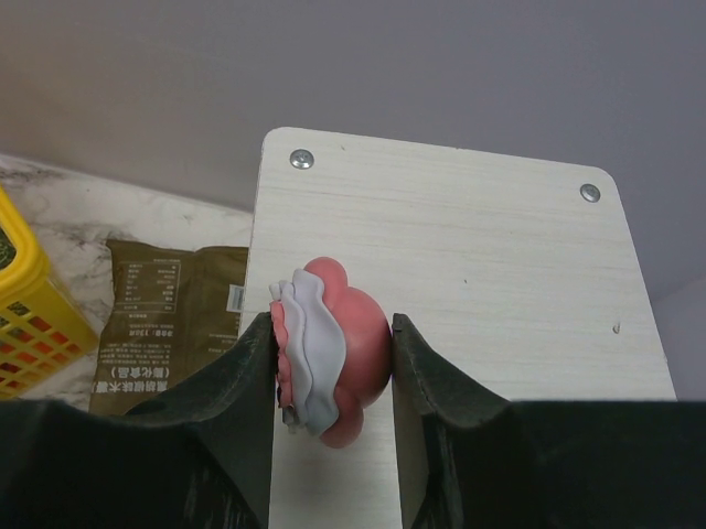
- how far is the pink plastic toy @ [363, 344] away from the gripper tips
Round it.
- 1 inch.
